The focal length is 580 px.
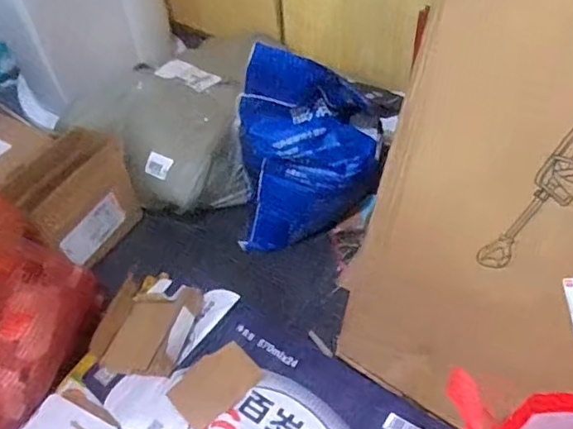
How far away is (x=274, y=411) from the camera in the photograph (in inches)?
32.45

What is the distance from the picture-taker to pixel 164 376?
85.8cm

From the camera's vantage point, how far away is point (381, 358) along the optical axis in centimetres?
81.2

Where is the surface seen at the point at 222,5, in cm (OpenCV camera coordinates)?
(-14.9, -49.0, 138.1)

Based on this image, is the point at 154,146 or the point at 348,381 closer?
the point at 348,381

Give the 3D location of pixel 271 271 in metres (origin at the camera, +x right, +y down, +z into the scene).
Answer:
(-0.028, 0.106, 1.088)

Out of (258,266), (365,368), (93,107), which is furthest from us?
(93,107)

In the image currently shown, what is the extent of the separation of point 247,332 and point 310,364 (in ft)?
0.37

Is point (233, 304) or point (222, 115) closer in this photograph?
point (233, 304)

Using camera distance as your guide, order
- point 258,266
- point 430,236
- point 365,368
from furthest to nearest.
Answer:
point 258,266, point 365,368, point 430,236

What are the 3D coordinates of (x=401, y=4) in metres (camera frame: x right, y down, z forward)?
(0.209, -0.383, 1.053)

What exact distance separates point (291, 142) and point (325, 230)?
218 millimetres

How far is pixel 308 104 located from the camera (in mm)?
927

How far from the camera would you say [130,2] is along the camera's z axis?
1195mm

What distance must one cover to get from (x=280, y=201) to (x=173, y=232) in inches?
8.56

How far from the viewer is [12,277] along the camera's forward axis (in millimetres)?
824

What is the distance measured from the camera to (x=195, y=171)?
3.650ft

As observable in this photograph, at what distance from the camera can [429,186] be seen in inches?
26.98

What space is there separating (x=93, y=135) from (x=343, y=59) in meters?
0.54

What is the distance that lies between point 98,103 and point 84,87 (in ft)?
0.20

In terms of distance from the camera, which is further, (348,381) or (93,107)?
(93,107)

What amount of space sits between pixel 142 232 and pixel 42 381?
0.35 m

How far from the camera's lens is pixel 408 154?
67.4cm
